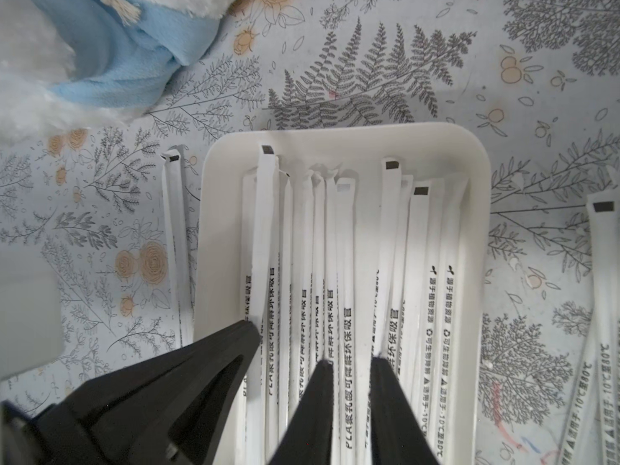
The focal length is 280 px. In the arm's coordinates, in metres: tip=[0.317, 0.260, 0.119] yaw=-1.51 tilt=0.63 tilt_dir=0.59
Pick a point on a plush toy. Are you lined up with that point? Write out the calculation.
Plush toy: at (72, 49)
Spot straight below the gripper: (402, 308)
Error right in the image ~ -0.173 m
Error up in the image ~ 0.143 m
Image right, in the arm's axes = (cos(yaw), sin(yaw)) = (cos(-1.51), sin(-1.51)) = (0.061, -0.998)
Image up, in the arm's axes = (-sin(yaw), cos(yaw)) = (0.998, 0.061)
Move = error right * image right + error up * image up = -0.173 * (0.061, -0.998) + 0.143 * (0.998, 0.061) = (0.132, 0.181) m
New position = tip + move = (0.317, 0.260) + (0.132, 0.181) = (0.449, 0.441) m
Length of the move = sqrt(0.132**2 + 0.181**2) = 0.224 m
Lined up (within 0.02 m)? 0.224 >= 0.02, so no
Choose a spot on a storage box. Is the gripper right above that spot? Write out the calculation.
Storage box: at (435, 148)
Spot straight below the gripper: (402, 308)
Error right in the image ~ 0.022 m
Error up in the image ~ 0.093 m
Image right, in the arm's axes = (cos(yaw), sin(yaw)) = (cos(-1.51), sin(-1.51)) = (0.061, -0.998)
Image up, in the arm's axes = (-sin(yaw), cos(yaw)) = (0.998, 0.061)
Move = error right * image right + error up * image up = 0.022 * (0.061, -0.998) + 0.093 * (0.998, 0.061) = (0.094, -0.016) m
New position = tip + move = (0.317, 0.260) + (0.094, -0.016) = (0.411, 0.244) m
Length of the move = sqrt(0.094**2 + (-0.016)**2) = 0.095 m
Lined up (within 0.02 m)? 0.095 >= 0.02, so no
